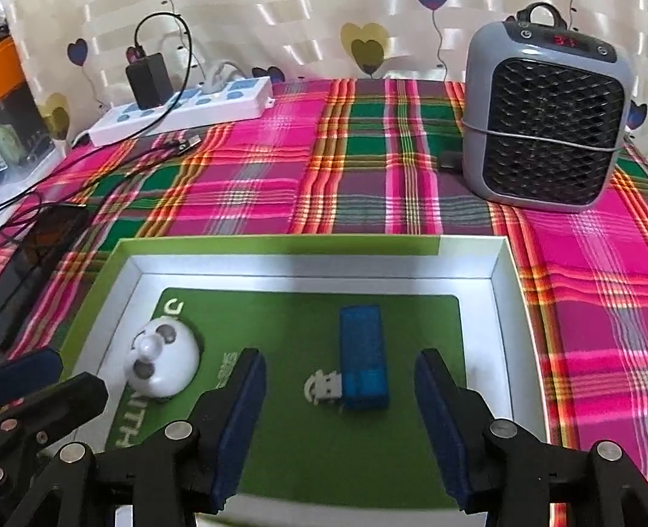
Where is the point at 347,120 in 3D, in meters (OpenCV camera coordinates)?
(0.024, -0.146, 0.364)

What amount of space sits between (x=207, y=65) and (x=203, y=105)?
0.116m

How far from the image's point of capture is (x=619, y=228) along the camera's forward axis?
0.739 ft

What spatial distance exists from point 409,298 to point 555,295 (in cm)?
9.1

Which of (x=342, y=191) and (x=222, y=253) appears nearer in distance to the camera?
(x=222, y=253)

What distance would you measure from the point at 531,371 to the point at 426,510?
0.076m

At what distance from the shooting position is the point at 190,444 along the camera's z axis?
2.72 inches

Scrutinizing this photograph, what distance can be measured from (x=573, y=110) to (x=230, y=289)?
0.242 metres

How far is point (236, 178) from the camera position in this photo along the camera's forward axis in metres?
0.307

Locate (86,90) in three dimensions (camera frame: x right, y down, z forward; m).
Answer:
(-0.378, -0.273, 0.457)

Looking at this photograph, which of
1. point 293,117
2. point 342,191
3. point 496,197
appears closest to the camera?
point 496,197

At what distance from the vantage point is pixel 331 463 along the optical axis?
152mm

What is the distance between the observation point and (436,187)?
0.267 m

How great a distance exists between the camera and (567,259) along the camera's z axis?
0.683 ft

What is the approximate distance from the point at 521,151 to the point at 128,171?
37.2 cm

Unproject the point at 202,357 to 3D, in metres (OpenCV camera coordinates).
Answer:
(-0.068, 0.052, 0.195)

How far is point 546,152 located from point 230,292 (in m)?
0.221

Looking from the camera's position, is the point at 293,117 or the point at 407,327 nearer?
the point at 407,327

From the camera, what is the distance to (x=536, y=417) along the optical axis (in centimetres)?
12.7

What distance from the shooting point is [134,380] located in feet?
0.558

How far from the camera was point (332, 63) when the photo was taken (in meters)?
0.436

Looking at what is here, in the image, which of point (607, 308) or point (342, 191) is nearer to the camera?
point (607, 308)

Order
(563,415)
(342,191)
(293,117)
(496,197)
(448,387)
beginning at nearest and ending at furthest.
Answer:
(448,387), (563,415), (496,197), (342,191), (293,117)
